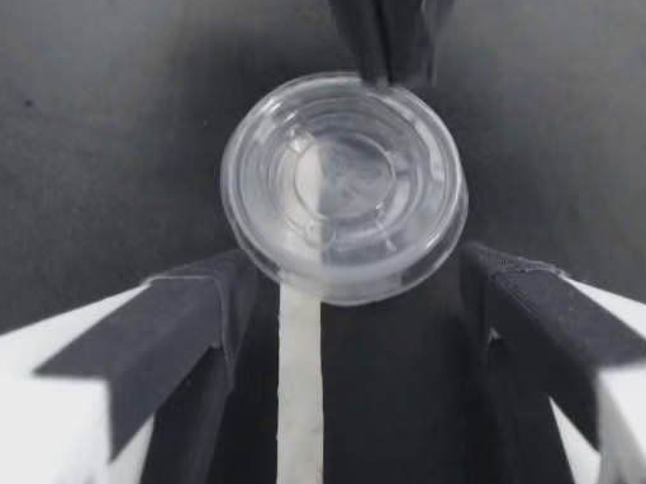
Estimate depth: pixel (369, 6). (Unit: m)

0.119 meters

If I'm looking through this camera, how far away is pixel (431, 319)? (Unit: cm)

16.7 centimeters

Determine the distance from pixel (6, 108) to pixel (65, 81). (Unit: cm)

1.5 centimeters

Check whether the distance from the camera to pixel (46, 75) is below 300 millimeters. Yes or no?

yes

